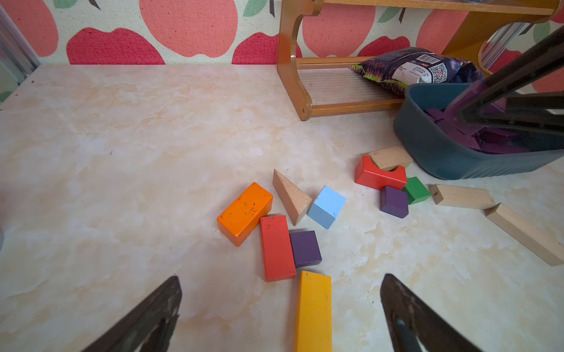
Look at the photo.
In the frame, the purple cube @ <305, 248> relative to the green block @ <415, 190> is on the left.
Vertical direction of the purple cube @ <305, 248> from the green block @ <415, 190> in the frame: down
